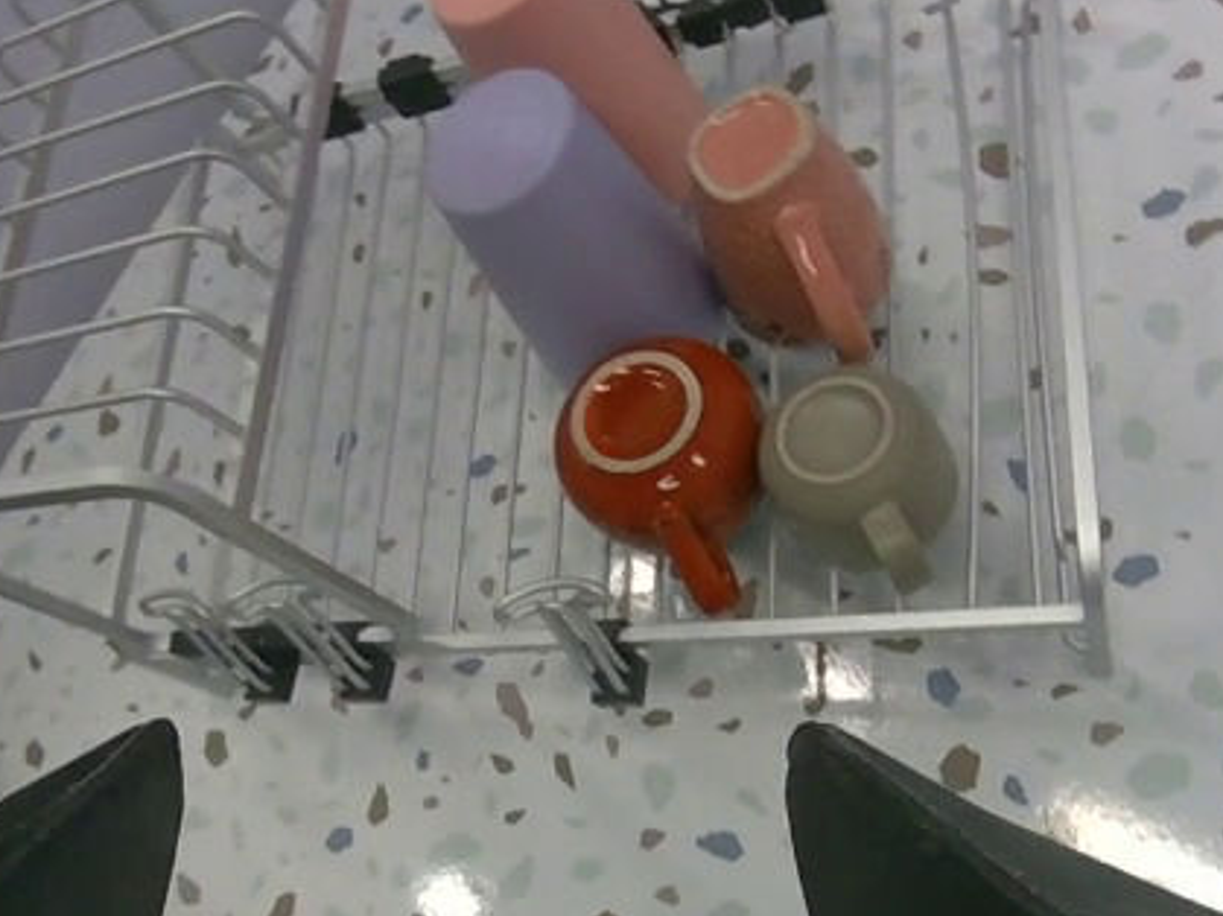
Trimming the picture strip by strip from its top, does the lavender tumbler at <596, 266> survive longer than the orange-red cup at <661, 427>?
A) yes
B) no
B
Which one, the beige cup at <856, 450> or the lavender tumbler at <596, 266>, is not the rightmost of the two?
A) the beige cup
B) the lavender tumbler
B
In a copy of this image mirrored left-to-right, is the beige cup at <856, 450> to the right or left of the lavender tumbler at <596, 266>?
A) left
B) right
A
